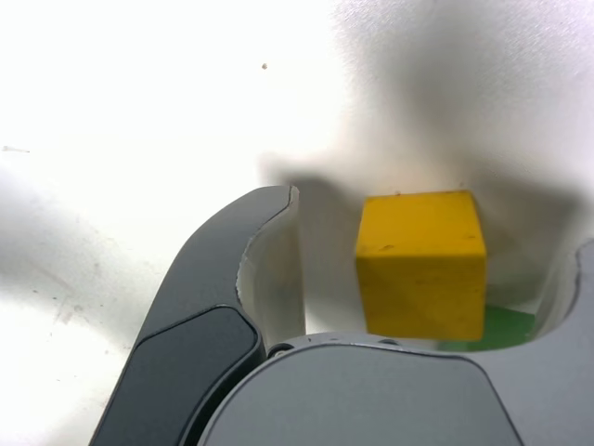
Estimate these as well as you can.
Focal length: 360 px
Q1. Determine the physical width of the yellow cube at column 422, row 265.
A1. Roughly 0.040 m.

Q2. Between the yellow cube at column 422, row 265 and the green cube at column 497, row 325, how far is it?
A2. Roughly 0.072 m.

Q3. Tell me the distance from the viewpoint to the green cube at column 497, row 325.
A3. Roughly 0.160 m.

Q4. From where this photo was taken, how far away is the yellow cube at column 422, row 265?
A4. Roughly 0.117 m.

